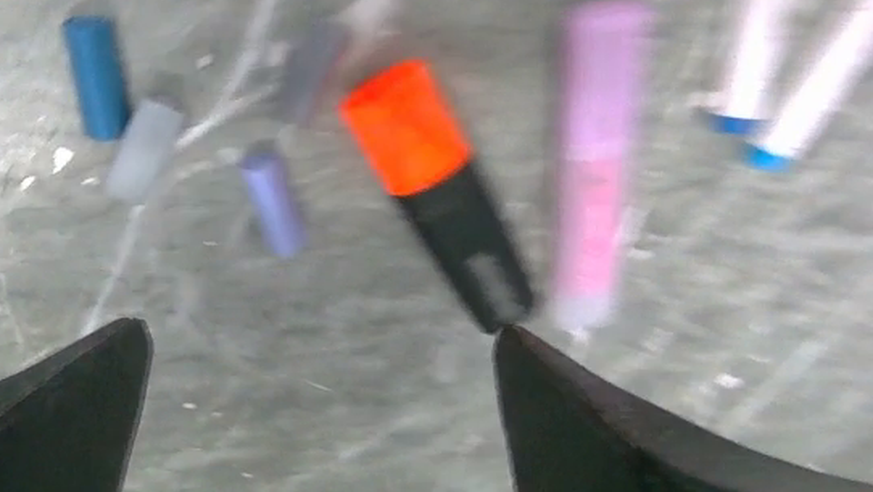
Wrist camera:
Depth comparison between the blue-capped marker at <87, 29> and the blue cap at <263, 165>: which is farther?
the blue cap
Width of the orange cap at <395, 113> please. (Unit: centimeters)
2.7 cm
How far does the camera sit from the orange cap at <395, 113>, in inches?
7.6 in
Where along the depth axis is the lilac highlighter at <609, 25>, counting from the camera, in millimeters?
190 mm
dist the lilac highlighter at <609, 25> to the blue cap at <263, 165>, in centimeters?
10.5 cm
